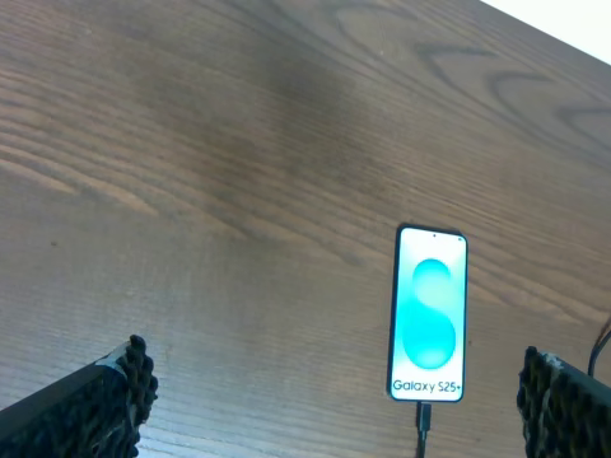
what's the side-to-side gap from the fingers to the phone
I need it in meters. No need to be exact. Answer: right by 0.08 m
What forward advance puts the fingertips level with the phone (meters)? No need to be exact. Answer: 0.24 m
